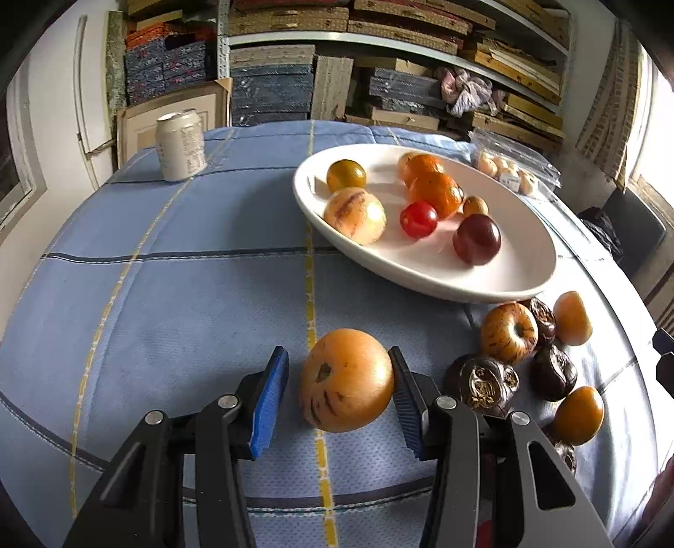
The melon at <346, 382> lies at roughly 9.3cm from the camera.
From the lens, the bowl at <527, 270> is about 18.3cm away.
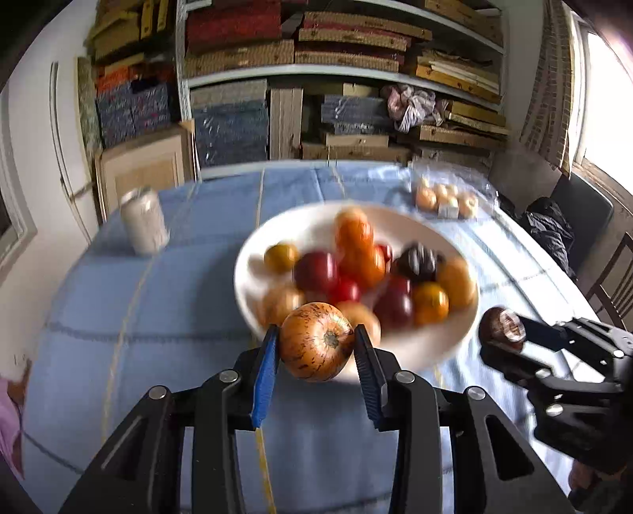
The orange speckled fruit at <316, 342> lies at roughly 10.6cm from the camera.
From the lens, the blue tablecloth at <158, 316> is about 22.3cm away.
